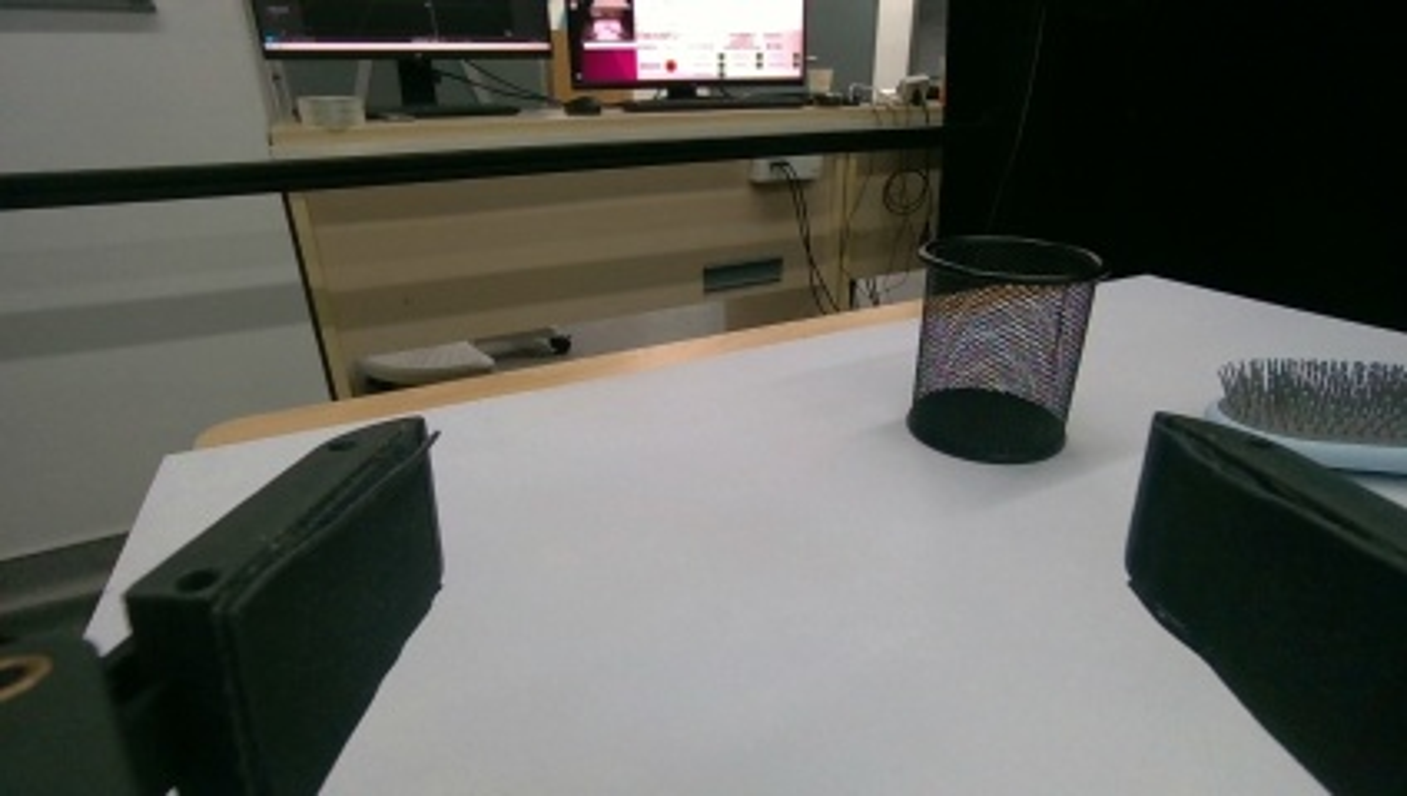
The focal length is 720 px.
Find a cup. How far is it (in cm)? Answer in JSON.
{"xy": [1010, 286], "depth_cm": 32.5}
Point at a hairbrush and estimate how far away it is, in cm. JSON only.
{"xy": [1322, 406], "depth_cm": 36.0}
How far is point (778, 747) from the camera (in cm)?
20.9
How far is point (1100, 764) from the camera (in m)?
0.202
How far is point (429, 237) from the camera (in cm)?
137.5
